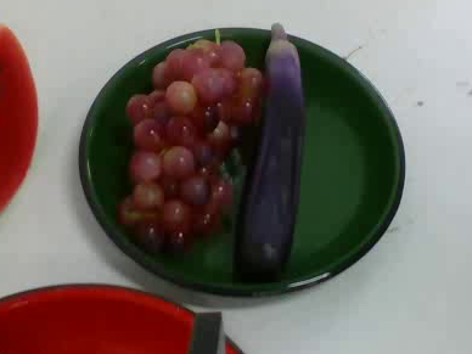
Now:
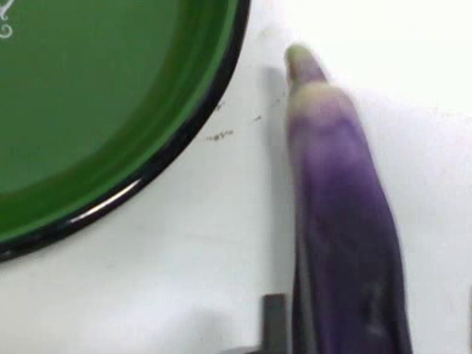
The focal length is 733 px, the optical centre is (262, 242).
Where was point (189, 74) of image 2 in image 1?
[375, 203]
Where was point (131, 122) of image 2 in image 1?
[345, 227]
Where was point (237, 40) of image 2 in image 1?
[399, 186]
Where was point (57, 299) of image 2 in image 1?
[320, 312]
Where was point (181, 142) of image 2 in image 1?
[376, 235]
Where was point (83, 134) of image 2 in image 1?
[322, 234]
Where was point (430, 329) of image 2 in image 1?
out of view
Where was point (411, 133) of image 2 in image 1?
out of view
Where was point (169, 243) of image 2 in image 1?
[370, 286]
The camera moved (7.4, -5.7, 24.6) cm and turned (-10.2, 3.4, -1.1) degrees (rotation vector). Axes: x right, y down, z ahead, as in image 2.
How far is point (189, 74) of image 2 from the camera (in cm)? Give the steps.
Match in image 1: (375, 203)
Lens distortion: small
Corrected for the turn = (375, 203) rotated by (10.2, -3.4, 1.1) degrees = (335, 72)
Shift in x = 335 − 189 = 146 px
Pixels from centre = 335 − 262 = 73 px
Depth = (focal length × move right − pixels from centre × move ahead) ÷ shift = (733 × 7.4 − 73 × 24.6) ÷ 146 = (5424.2 − 1795.8) ÷ 146 = 3628.4 ÷ 146 = 24.9 cm
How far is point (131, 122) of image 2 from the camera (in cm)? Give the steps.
Match in image 1: (345, 227)
Lens distortion: small
Corrected for the turn = (345, 227) rotated by (10.2, -3.4, 1.1) degrees = (304, 96)
Shift in x = 304 − 131 = 173 px
Pixels from centre = 304 − 262 = 42 px
Depth = (focal length × move right − pixels from centre × move ahead) ÷ shift = (733 × 7.4 − 42 × 24.6) ÷ 173 = (5424.2 − 1033.2) ÷ 173 = 4391 ÷ 173 = 25.4 cm
